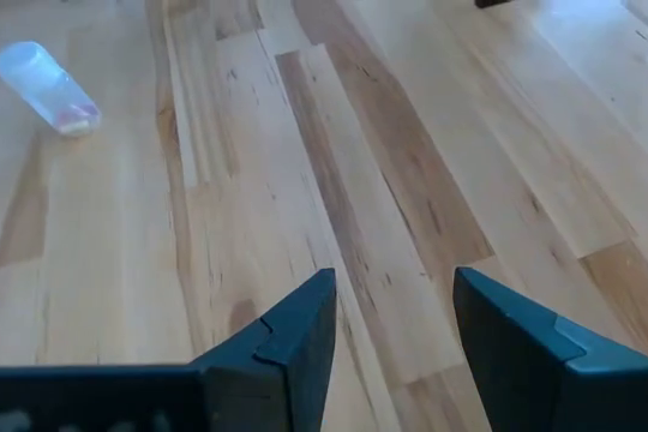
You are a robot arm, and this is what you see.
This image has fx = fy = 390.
Before approaching the white cap located at (24,64), how far must I move horizontally and vertically to be lined up (cm)?
23.0 centimeters left, 6.1 centimeters up

If the end effector travels 30 centimeters straight along where it's pointed, does it stop short of the white cap located at (24,64)?
Nope

